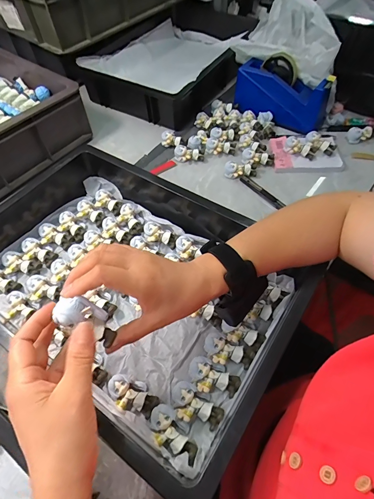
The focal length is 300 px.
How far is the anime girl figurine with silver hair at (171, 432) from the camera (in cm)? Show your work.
Opposite edges: (153, 407), (192, 467)
True span: about 7.9 cm
Span in pixels = sqrt((192 - 153)^2 + (467 - 407)^2) = 72 px
Distance = focal length * true span / span in pixels = 300 * 7.9 / 72 = 32.9 cm
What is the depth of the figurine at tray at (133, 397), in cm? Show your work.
Opposite edges: (107, 384), (160, 403)
True span: about 6.9 cm
Span in pixels = sqrt((160 - 107)^2 + (403 - 384)^2) = 56 px
Distance = focal length * true span / span in pixels = 300 * 6.9 / 56 = 37.0 cm
